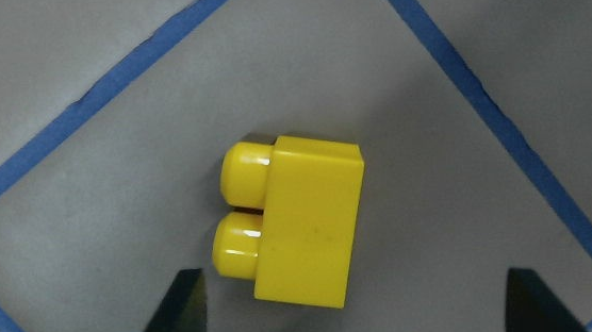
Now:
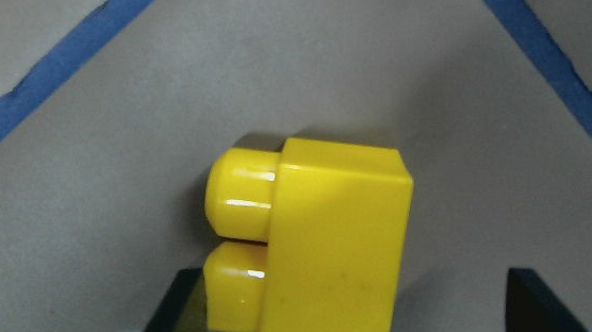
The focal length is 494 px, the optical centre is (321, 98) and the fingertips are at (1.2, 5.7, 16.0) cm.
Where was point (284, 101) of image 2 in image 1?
[277, 109]
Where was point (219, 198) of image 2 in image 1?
[230, 176]
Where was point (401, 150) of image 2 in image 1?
[361, 145]
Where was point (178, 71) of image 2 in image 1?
[201, 87]
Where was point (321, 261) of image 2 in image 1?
[300, 220]
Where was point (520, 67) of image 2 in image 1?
[445, 86]
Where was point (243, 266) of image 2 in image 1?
[245, 227]
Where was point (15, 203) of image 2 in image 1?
[75, 184]
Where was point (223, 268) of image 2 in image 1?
[230, 229]
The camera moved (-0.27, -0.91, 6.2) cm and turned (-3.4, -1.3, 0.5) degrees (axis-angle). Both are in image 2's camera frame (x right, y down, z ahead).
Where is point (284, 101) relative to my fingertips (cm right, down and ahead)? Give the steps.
Same point in image 1: (277, 109)
Lens distortion: small
Corrected for the turn = (277, 109) rotated by (3.4, 1.3, -0.5) degrees = (288, 80)
Parallax in y = 80 - 101 = -21 px
Pixels from centre = 80 - 98 = -18 px
Depth = (focal length * move down - pixels from centre * move ahead) / parallax = (494 * (-0.91) - (-18) * 6.2) / (-21) = (-449.54 - (-111.6)) / (-21) = -337.94 / (-21) = 16.1 cm
Right of the camera = (x - centre x) * depth / focal length = (284 - 321) * 16.1 / 494 = -1.2 cm
Down from the camera = (y - centre y) * depth / focal length = (101 - 98) * 16.1 / 494 = 0.1 cm
Offset = (right, down, depth) - fingertips = (-1.2, 0.1, 16.1) - (1.2, 5.7, 16.0) = (-2.4, -5.6, 0.1) cm
Is that point where the fingertips would close? no
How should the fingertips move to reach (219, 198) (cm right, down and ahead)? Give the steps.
Same point in image 1: (230, 176)
Lens distortion: small
Corrected for the turn = (230, 176) rotated by (3.4, 1.3, -0.5) degrees = (243, 147)
Parallax in y = 147 - 198 = -51 px
Pixels from centre = 147 - 98 = 49 px
Depth = (focal length * move down - pixels from centre * move ahead) / parallax = (494 * (-0.91) - 49 * 6.2) / (-51) = (-449.54 - 303.8) / (-51) = -753.34 / (-51) = 14.8 cm
Right of the camera = (x - centre x) * depth / focal length = (219 - 321) * 14.8 / 494 = -3.1 cm
Down from the camera = (y - centre y) * depth / focal length = (198 - 98) * 14.8 / 494 = 3.0 cm
Offset = (right, down, depth) - fingertips = (-3.1, 3.0, 14.8) - (1.2, 5.7, 16.0) = (-4.3, -2.7, -1.2) cm
Is that point where the fingertips would close? no
